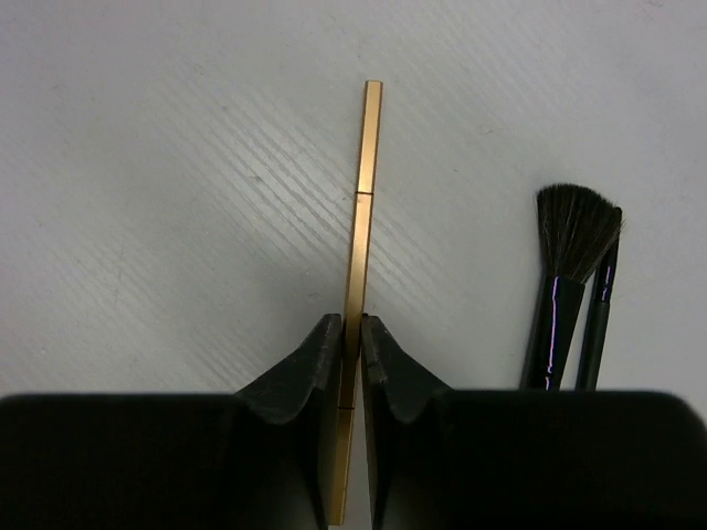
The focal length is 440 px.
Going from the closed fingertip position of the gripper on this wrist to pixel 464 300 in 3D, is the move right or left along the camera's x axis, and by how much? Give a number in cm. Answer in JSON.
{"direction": "right", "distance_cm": 4.1}

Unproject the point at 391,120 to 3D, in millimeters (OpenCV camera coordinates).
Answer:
(15, -51, 155)

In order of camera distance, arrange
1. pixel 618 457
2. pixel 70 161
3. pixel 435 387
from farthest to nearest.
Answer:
pixel 70 161 > pixel 435 387 > pixel 618 457

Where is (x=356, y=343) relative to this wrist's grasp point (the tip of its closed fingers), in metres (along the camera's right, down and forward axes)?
(0.002, 0.007, 0.001)

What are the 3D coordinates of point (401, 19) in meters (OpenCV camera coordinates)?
(0.019, -0.089, 0.157)

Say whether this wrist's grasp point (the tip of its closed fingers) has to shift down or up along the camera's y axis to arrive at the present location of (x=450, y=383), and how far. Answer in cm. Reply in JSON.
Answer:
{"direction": "down", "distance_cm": 2.2}

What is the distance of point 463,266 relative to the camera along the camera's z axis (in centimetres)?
15.6

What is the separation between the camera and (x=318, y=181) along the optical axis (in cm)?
15.3

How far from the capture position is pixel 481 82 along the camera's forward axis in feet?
0.520

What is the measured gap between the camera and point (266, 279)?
0.492 feet

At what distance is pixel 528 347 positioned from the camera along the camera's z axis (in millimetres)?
156

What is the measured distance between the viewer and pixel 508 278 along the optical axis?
157mm

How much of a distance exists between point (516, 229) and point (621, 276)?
44mm

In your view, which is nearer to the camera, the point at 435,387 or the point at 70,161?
the point at 435,387

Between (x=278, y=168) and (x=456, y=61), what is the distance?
0.249 ft

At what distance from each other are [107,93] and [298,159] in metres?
0.069

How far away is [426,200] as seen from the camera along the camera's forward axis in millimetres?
155

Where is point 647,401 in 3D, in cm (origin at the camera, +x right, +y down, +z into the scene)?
(2.3, 1.1, 3.3)

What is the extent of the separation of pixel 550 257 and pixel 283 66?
116 millimetres

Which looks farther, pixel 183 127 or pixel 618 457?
pixel 183 127

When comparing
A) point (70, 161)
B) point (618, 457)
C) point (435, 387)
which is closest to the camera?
point (618, 457)

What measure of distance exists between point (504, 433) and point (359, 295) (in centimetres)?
11.9

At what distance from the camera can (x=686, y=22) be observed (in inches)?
6.53

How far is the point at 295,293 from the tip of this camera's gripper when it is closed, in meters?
0.022

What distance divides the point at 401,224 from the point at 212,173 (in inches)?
2.67

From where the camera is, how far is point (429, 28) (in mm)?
158
